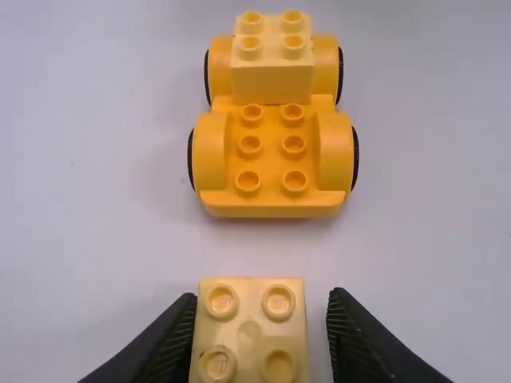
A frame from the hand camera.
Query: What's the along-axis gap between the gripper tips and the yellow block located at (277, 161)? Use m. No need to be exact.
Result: Roughly 0.04 m.
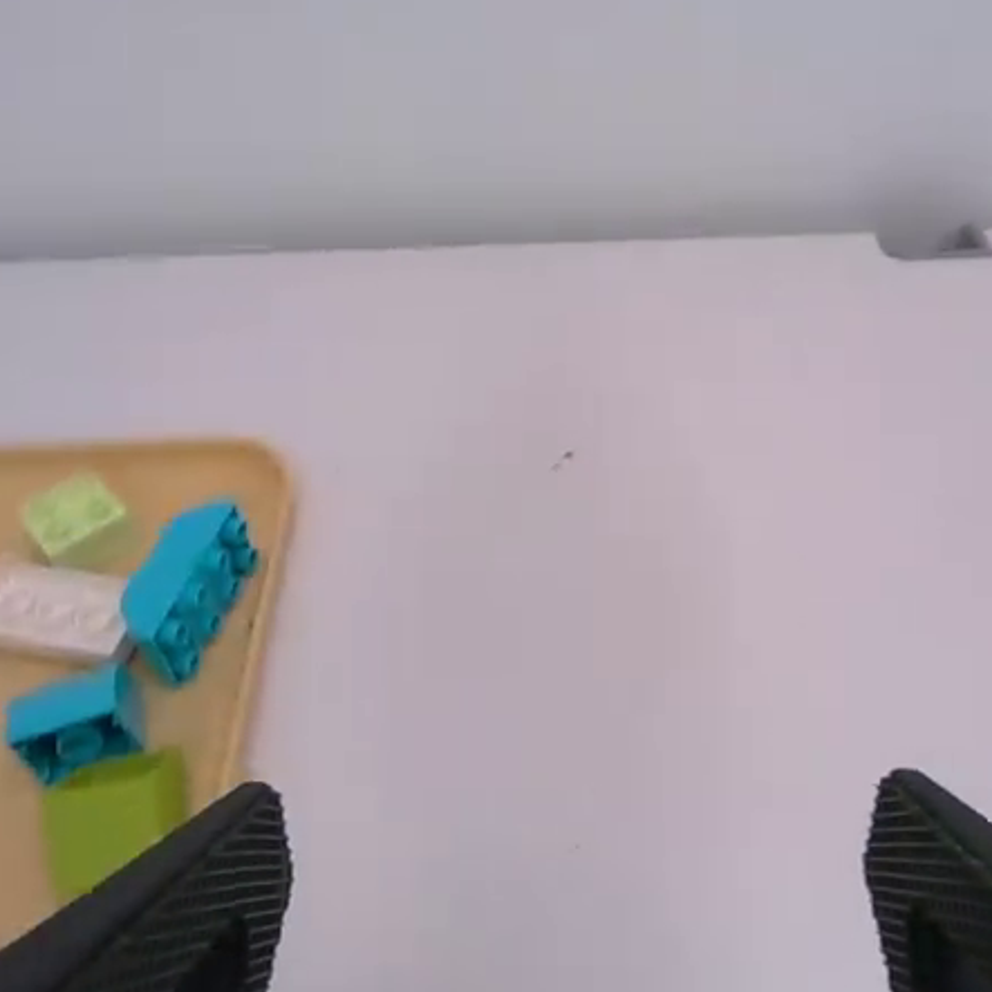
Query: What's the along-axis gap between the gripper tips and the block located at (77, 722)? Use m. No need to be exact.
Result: Roughly 0.14 m.
